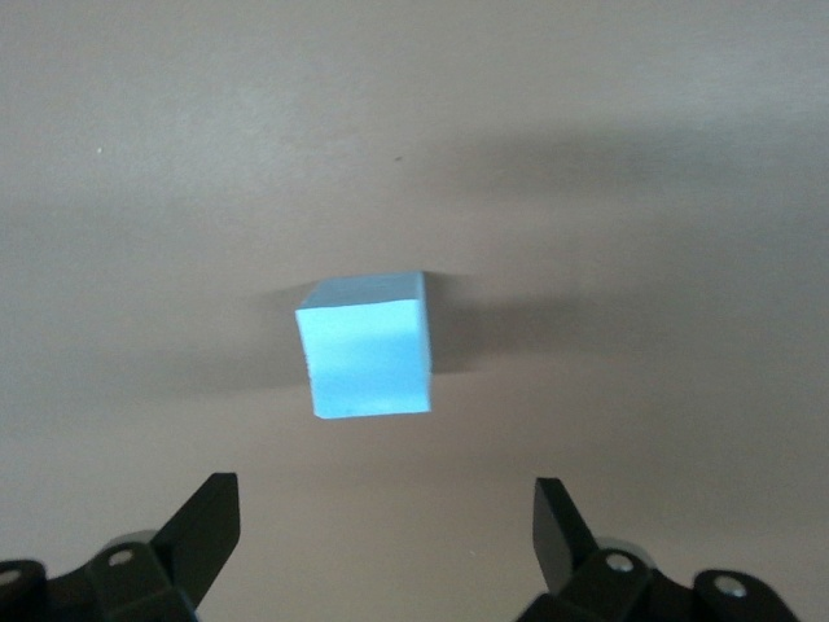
**Tell me how to nudge the arm so it's aiming right at the blue block.**
Left by 1.6 cm and up by 4.9 cm

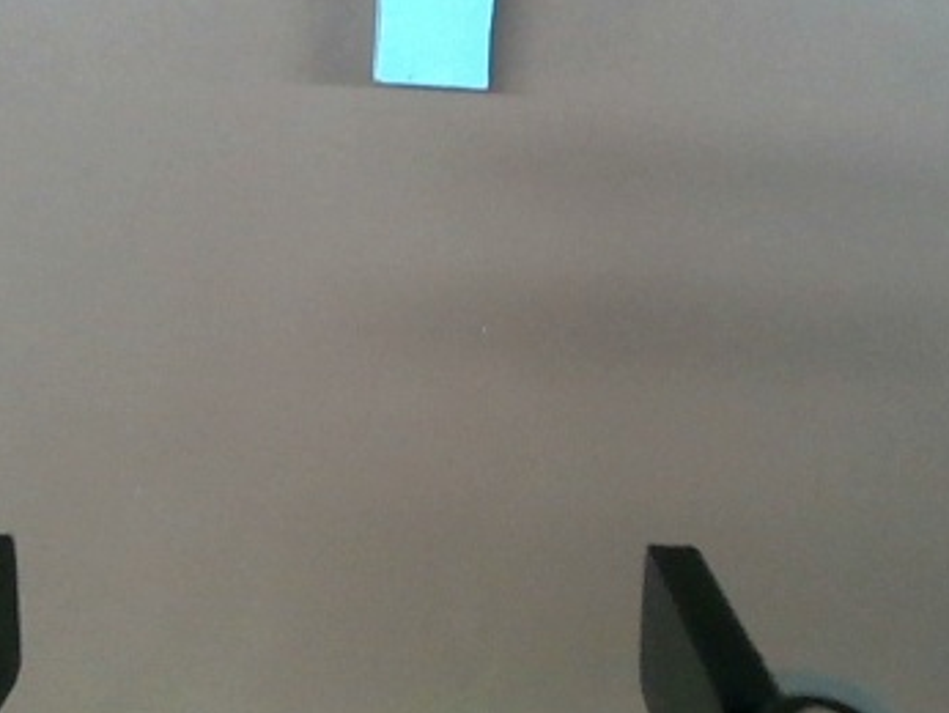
**Tell me how to nudge the arm so it's aiming right at the blue block.**
Right by 2.8 cm and up by 12.6 cm

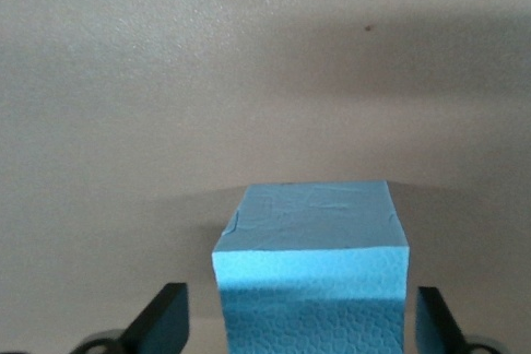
**Tell me how to nudge the arm so it's aiming right at the blue block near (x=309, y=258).**
Right by 0.5 cm and up by 3.6 cm

